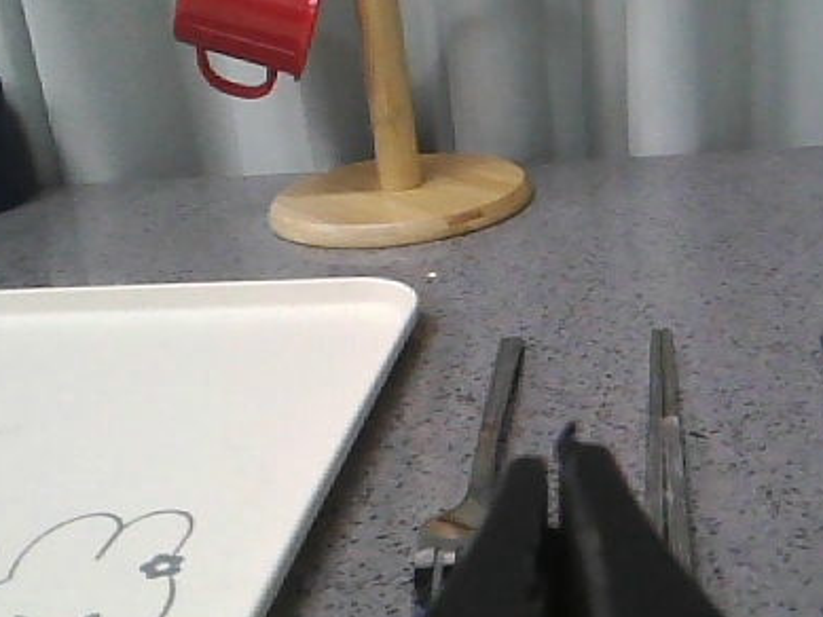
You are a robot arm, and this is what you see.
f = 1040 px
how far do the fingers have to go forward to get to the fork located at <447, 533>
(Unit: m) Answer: About 0.132 meters, forward only.
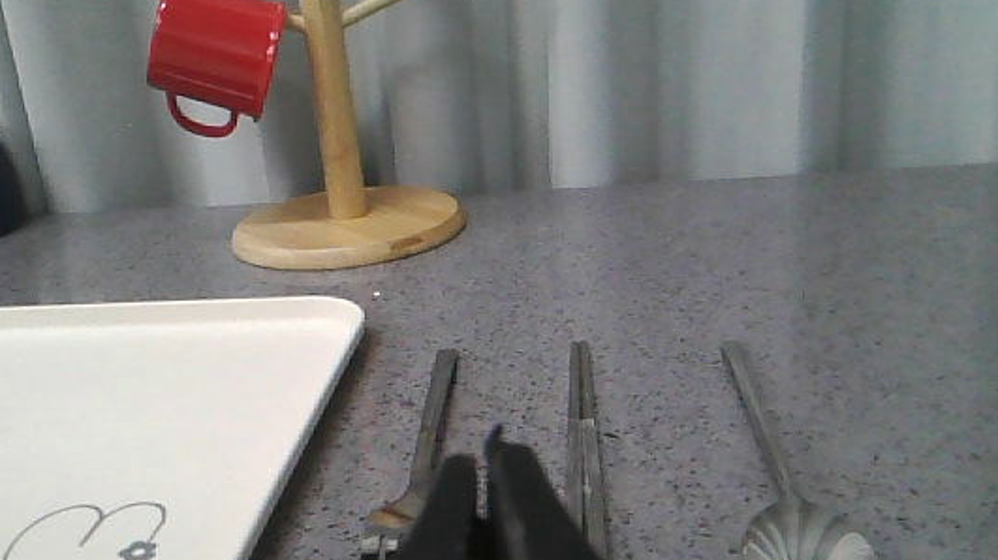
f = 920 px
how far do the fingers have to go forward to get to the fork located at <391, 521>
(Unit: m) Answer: About 0.131 meters, forward only.
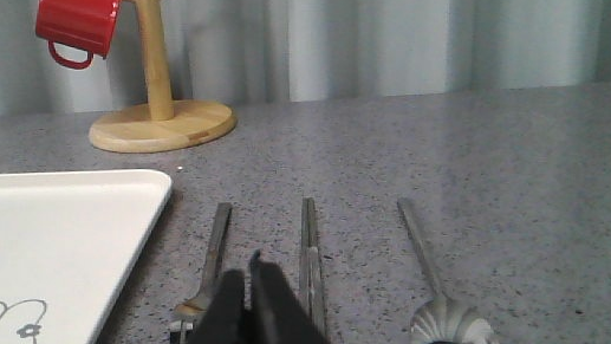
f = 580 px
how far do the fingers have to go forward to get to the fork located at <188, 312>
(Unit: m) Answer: About 0.133 meters, forward only.
